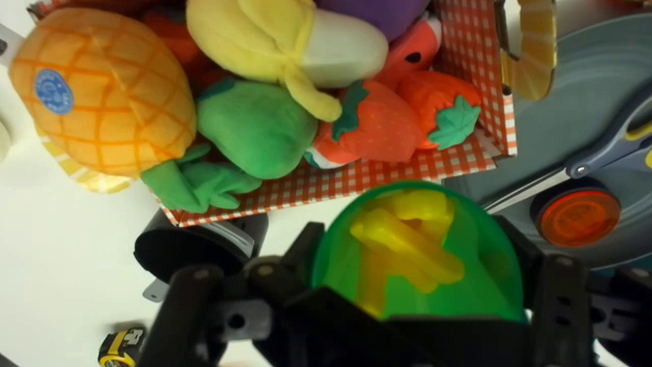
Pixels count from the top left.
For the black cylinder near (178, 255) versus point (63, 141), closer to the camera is point (63, 141).
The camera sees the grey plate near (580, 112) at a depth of 317 mm.
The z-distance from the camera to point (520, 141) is 337 mm.
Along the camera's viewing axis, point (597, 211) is 346 mm out.
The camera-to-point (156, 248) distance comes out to 355 mm.
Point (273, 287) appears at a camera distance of 107 mm.
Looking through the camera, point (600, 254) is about 389 mm away.
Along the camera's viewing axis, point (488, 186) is 364 mm out.
